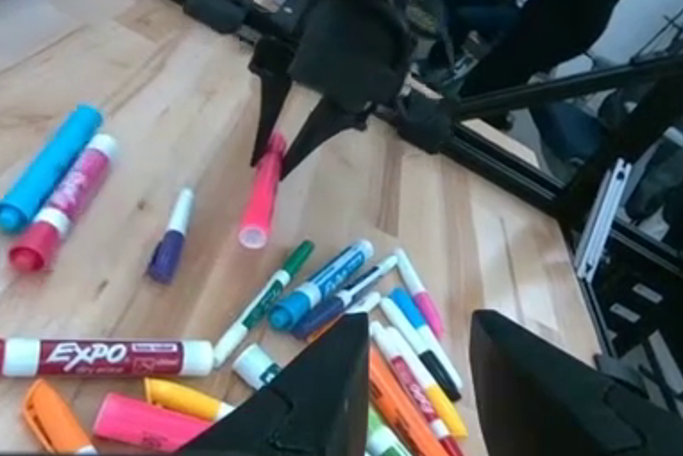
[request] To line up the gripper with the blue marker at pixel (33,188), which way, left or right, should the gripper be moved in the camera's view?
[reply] left
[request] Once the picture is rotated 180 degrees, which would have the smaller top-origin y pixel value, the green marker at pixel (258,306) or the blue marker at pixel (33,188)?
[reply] the green marker
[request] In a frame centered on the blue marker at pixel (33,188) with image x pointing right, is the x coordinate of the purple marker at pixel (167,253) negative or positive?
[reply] positive
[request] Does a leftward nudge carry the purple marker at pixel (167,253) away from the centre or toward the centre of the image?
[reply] away from the centre
